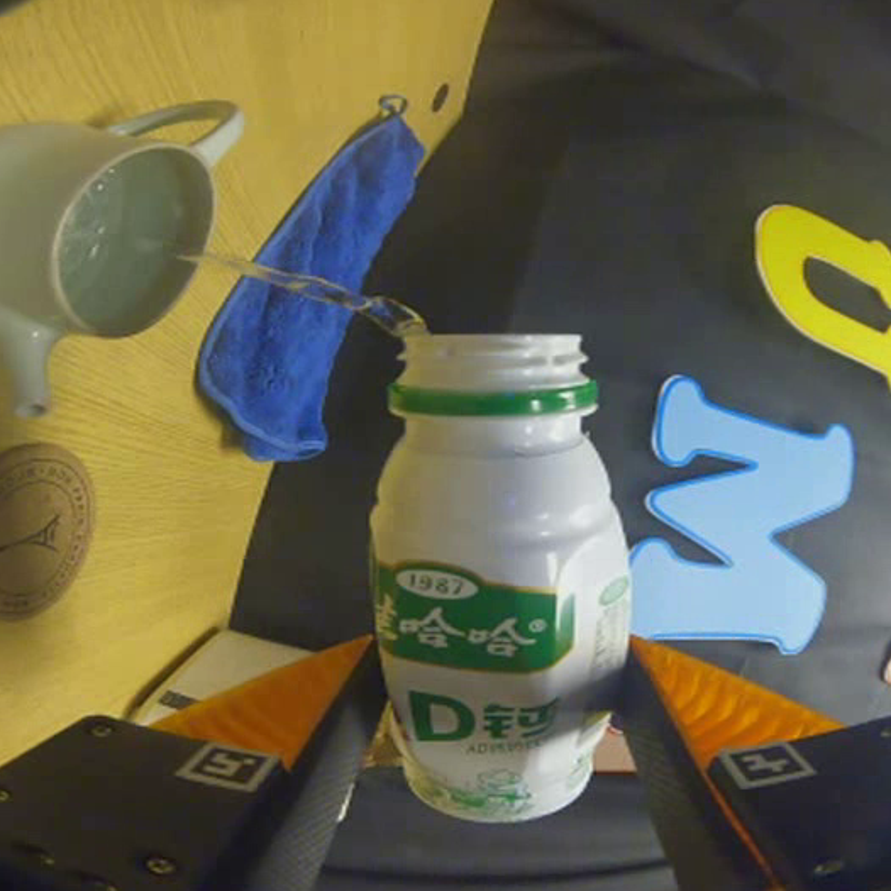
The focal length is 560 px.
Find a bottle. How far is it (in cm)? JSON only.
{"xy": [502, 603], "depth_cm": 10.2}
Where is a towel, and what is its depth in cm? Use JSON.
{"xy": [276, 332], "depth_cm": 36.2}
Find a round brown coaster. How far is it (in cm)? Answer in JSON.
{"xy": [21, 515], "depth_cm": 19.1}
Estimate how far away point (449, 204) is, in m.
0.636
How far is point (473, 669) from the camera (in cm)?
10.8
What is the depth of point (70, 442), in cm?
21.6
